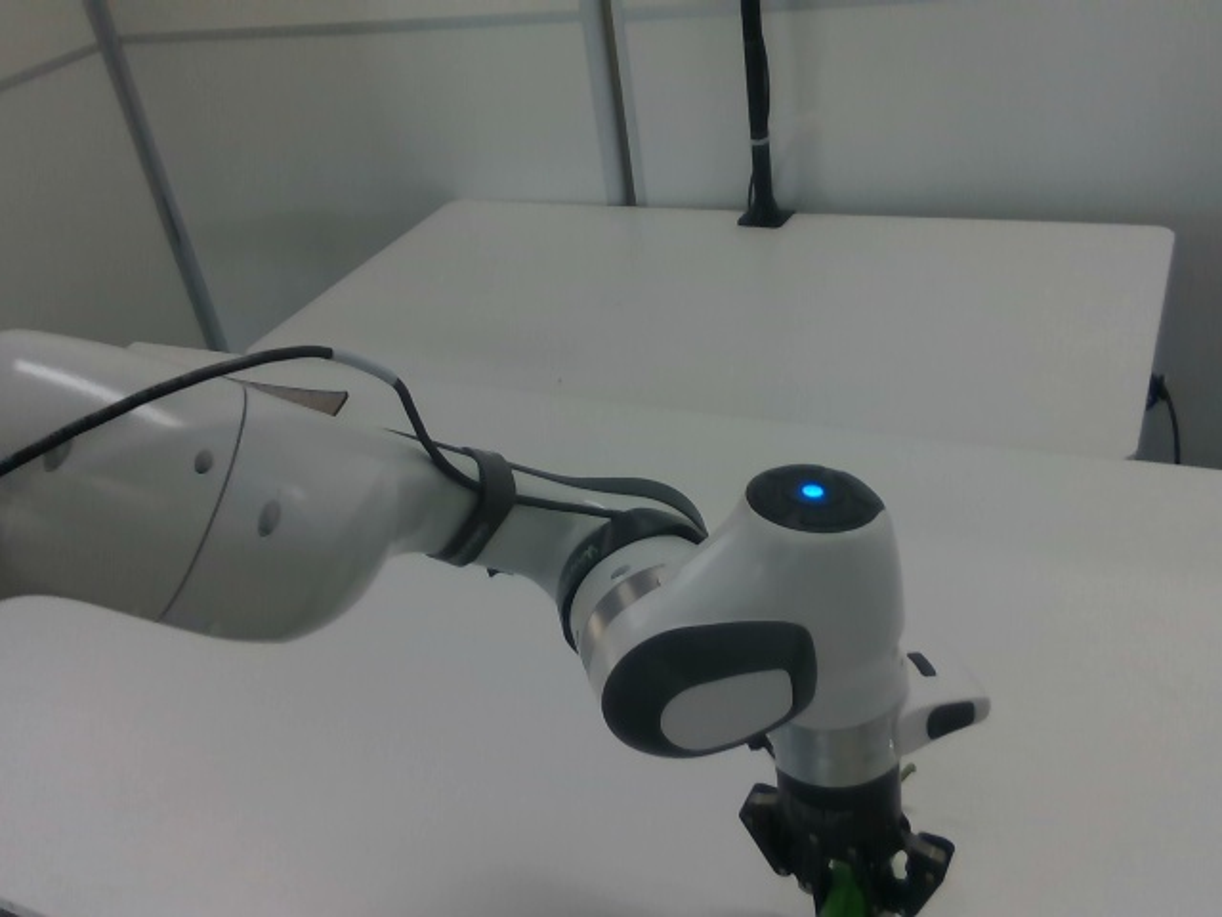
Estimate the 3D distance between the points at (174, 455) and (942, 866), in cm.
50.9
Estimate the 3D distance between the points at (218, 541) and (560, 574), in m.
0.241
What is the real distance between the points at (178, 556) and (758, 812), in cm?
44.5
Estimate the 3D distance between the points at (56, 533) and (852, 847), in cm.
49.6
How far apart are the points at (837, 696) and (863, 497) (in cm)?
11.1
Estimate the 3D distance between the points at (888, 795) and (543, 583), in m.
0.238
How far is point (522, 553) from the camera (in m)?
0.658
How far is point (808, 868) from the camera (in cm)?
74.9
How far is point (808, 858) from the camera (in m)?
0.744
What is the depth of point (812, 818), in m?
0.687
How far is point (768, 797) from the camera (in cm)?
76.0
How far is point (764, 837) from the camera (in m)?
0.763
